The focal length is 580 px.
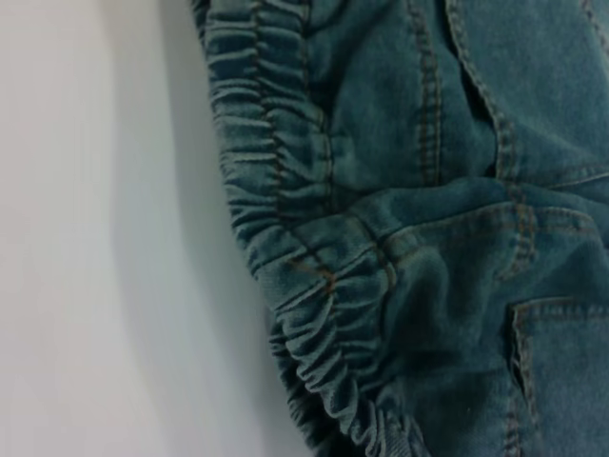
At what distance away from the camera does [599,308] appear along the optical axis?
267 mm

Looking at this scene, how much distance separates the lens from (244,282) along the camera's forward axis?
204mm

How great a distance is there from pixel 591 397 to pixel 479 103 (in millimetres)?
142

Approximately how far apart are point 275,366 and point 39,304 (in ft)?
0.262

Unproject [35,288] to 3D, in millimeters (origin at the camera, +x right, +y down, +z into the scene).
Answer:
(-76, 17, 170)

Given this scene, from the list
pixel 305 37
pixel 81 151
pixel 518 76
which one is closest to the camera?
pixel 81 151

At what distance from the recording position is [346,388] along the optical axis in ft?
0.659

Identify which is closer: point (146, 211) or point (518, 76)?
point (146, 211)

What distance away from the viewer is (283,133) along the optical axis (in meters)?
0.207

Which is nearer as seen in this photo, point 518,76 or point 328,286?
point 328,286

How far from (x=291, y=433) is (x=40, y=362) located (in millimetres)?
87

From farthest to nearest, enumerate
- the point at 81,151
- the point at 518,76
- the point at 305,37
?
the point at 518,76 → the point at 305,37 → the point at 81,151

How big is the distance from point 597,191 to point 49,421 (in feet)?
0.854

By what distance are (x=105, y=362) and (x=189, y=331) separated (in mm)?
28

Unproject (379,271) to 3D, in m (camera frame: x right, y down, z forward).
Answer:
(0.029, 0.015, 0.209)

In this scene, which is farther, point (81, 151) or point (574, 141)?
point (574, 141)

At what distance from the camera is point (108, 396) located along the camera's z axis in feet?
0.577

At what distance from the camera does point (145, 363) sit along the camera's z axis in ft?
0.600

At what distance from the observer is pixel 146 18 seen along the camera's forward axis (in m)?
0.201

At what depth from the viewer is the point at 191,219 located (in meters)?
0.199

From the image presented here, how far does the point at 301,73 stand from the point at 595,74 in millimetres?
192

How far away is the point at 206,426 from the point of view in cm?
19.0

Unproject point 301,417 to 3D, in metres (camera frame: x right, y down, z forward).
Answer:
(0.001, 0.065, 0.202)
